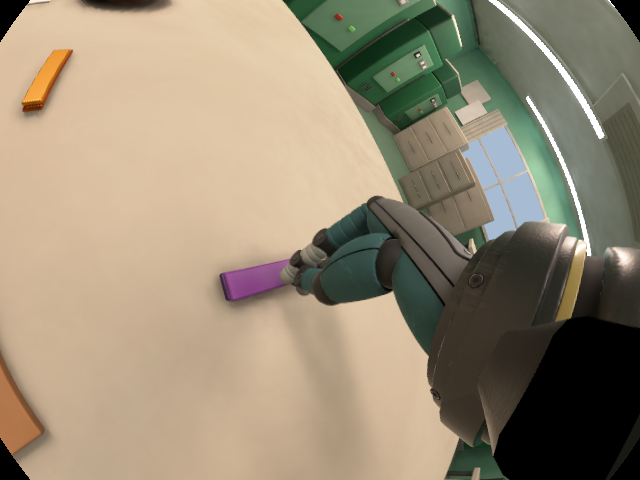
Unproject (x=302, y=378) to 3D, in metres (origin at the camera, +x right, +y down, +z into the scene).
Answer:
(-0.014, 0.114, 0.162)

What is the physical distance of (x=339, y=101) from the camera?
18.06 inches

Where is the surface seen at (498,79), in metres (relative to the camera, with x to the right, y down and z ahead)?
(4.327, -3.890, 3.269)

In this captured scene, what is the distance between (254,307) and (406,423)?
29.3 centimetres

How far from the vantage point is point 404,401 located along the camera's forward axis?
0.253m

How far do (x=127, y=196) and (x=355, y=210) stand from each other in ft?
0.486

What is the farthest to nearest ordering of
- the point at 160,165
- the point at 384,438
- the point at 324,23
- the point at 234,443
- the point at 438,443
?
the point at 324,23 > the point at 438,443 > the point at 384,438 > the point at 160,165 > the point at 234,443

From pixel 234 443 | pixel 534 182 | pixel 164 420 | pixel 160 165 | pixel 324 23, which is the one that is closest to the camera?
pixel 164 420

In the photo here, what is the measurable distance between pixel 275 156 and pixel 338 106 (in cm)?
30.4

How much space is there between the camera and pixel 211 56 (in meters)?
0.204

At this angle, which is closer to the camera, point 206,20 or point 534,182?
point 206,20

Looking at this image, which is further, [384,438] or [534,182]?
[534,182]

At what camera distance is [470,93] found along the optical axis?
3796 millimetres

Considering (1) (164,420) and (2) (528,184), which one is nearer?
(1) (164,420)

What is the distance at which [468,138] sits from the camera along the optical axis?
409.0 cm

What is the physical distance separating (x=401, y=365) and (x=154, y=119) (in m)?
0.403

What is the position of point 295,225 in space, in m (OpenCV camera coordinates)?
(-0.024, -0.014, 0.218)

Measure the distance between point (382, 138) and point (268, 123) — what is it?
3991mm

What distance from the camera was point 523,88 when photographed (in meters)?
2.625

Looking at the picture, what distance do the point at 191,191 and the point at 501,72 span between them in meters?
6.726

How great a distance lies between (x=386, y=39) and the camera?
7.432 ft

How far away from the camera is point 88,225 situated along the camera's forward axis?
0.085 meters

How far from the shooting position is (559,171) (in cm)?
282.0
